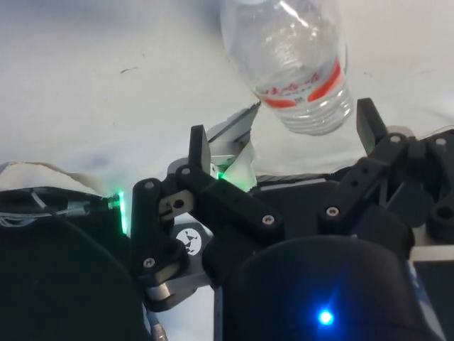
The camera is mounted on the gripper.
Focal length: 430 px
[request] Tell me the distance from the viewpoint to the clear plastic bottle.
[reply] About 0.220 metres.
